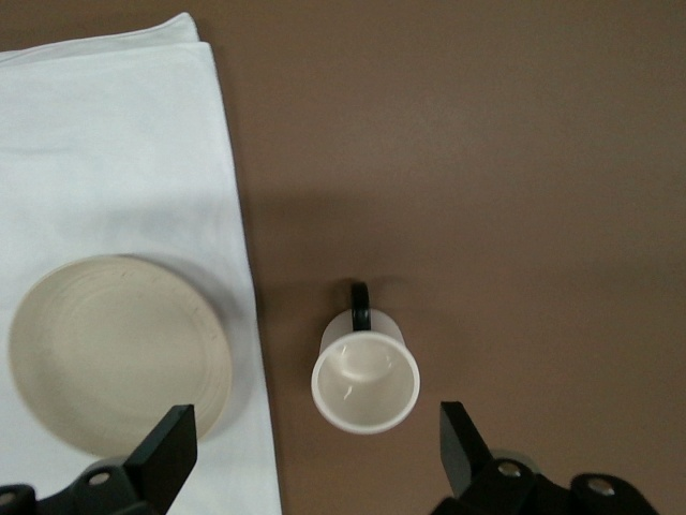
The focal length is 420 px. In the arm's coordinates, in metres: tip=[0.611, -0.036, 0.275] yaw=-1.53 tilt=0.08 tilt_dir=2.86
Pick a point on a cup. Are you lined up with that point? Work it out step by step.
Cup: at (366, 374)
Spot straight below the gripper: (338, 268)
Offset right in the picture ≈ 0.028 m
Offset up in the picture ≈ -0.117 m
Picture right, in the arm's axes = (cos(yaw), sin(yaw)) = (cos(-1.53), sin(-1.53)) = (0.041, -0.999)
Picture up, in the arm's axes = (-sin(yaw), cos(yaw)) = (0.999, 0.041)
Move = offset right * picture right + offset up * picture up = 0.028 * (0.041, -0.999) + (-0.117) * (0.999, 0.041) = (-0.116, -0.033) m
Target = tip + move = (0.611, -0.036) + (-0.116, -0.033) = (0.495, -0.069) m
Distance to move = sqrt((-0.116)^2 + (-0.033)^2) = 0.121 m
Lined up (within 0.02 m)? 0.121 >= 0.02, so no
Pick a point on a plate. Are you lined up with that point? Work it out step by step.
Plate: at (118, 342)
Spot straight below the gripper: (338, 268)
Offset right in the picture ≈ -0.232 m
Offset up in the picture ≈ -0.077 m
Picture right, in the arm's axes = (cos(yaw), sin(yaw)) = (cos(-1.53), sin(-1.53)) = (0.041, -0.999)
Picture up, in the arm's axes = (-sin(yaw), cos(yaw)) = (0.999, 0.041)
Move = offset right * picture right + offset up * picture up = -0.232 * (0.041, -0.999) + (-0.077) * (0.999, 0.041) = (-0.086, 0.229) m
Target = tip + move = (0.611, -0.036) + (-0.086, 0.229) = (0.525, 0.193) m
Distance to move = sqrt((-0.086)^2 + 0.229^2) = 0.245 m
Lined up (within 0.02 m)? 0.245 >= 0.02, so no
